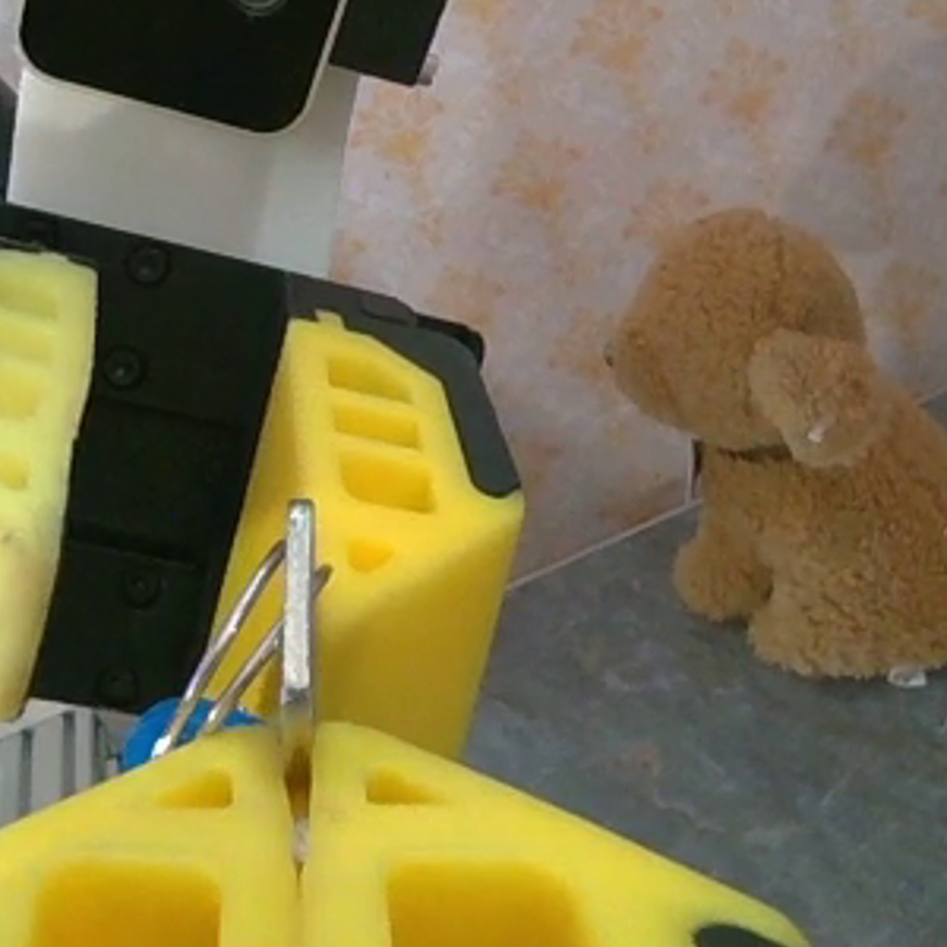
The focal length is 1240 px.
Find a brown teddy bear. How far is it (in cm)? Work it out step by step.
Position in the image: (853, 538)
Endpoints: (648, 274), (932, 669)
Span in pixels = sqrt((932 - 648)^2 + (669 - 274)^2) = 486 px
Physical span: about 22.5 cm
Distance from the camera = focal length * physical span / span in pixels = 1240 * 22.5 / 486 = 57.4 cm
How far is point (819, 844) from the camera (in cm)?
52.6
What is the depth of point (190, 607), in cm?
17.8
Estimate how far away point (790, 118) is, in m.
0.776
